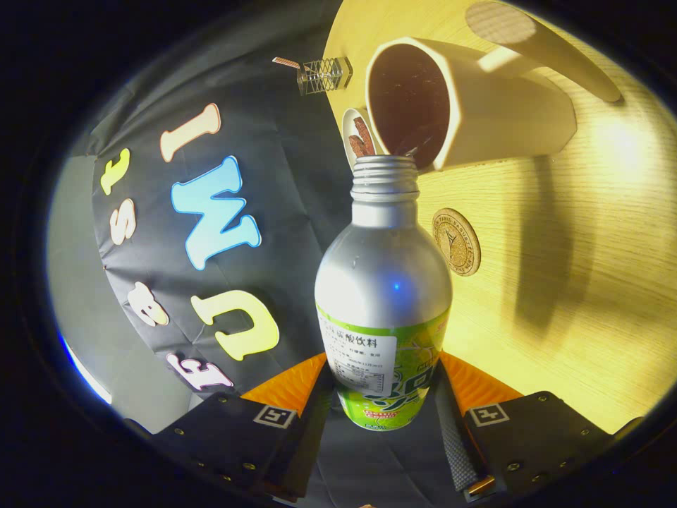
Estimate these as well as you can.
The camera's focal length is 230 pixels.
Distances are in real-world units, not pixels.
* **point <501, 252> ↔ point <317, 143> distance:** 0.65 m
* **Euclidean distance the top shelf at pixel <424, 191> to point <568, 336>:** Top shelf not visible
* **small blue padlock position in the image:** Not found
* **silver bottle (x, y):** <383, 282>
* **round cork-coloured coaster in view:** Yep
